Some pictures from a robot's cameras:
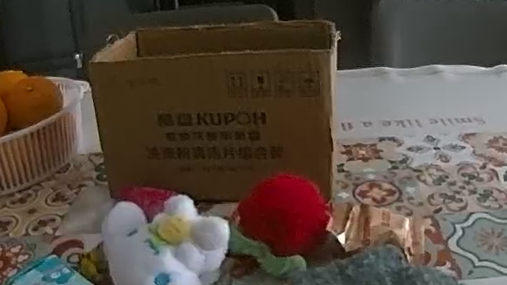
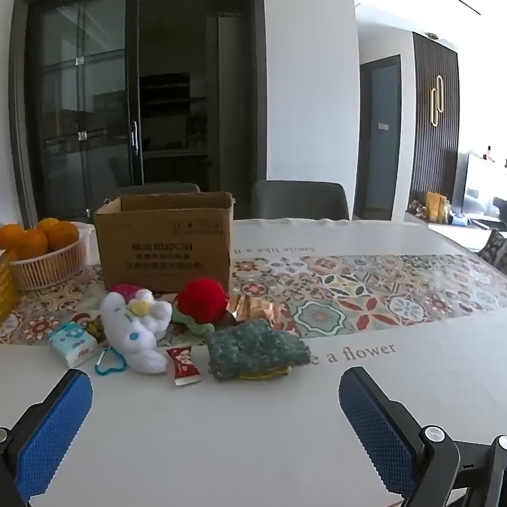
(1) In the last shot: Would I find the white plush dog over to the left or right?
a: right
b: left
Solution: b: left
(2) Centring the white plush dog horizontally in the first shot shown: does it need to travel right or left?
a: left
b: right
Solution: b: right
